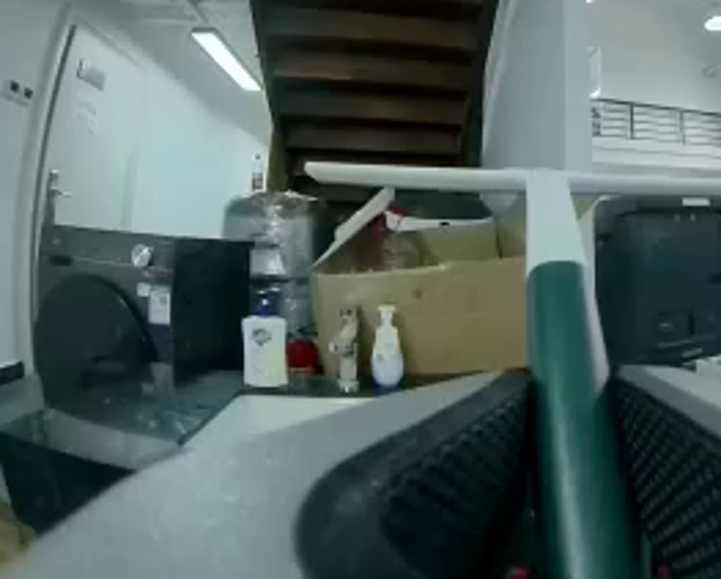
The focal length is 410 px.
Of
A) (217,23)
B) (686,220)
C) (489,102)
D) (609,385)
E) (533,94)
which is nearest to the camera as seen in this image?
(609,385)

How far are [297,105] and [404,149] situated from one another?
726 millimetres

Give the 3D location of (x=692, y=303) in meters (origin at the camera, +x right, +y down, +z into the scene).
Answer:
(1.139, 0.118, 1.176)

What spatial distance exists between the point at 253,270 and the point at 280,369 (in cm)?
119.9

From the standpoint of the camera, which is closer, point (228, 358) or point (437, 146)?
point (228, 358)

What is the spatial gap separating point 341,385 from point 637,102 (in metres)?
6.03

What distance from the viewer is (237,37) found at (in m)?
3.10

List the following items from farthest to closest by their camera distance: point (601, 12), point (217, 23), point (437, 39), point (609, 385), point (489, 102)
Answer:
point (601, 12), point (217, 23), point (489, 102), point (437, 39), point (609, 385)

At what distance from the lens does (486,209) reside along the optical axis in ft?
6.18

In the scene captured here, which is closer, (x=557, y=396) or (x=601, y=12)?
(x=557, y=396)

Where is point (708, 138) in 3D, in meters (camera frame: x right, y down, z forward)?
(5.063, -2.105, 4.372)

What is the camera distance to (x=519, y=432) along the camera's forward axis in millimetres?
100

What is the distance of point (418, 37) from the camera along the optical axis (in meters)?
1.95

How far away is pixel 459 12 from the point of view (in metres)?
1.83

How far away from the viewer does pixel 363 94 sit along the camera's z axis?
245.8cm

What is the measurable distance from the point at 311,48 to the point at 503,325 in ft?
6.58

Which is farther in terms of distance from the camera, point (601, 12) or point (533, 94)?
point (601, 12)

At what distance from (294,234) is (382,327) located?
4.361 ft

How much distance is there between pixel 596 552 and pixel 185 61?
13.733ft

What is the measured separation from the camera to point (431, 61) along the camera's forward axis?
2.17m

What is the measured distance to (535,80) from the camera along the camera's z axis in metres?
1.39

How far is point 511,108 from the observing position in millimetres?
1870

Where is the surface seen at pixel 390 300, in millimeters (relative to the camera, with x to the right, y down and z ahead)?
(66, 25, 986)
